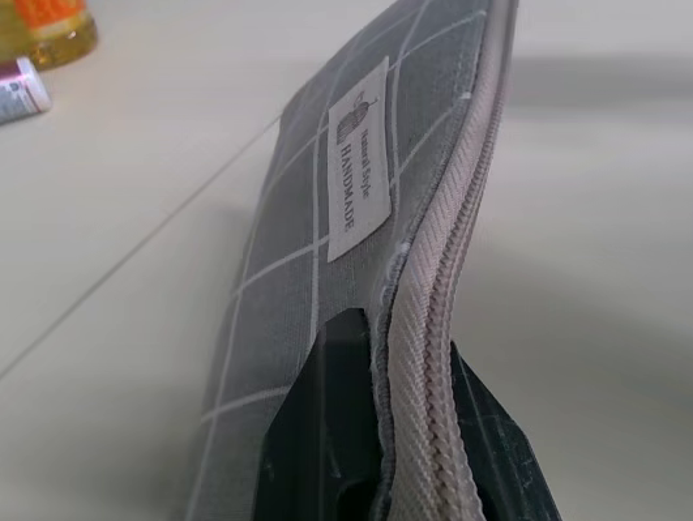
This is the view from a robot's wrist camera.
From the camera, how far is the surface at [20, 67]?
Roughly 0.371 metres
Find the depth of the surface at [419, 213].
Roughly 0.081 metres
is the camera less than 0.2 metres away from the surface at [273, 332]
Yes
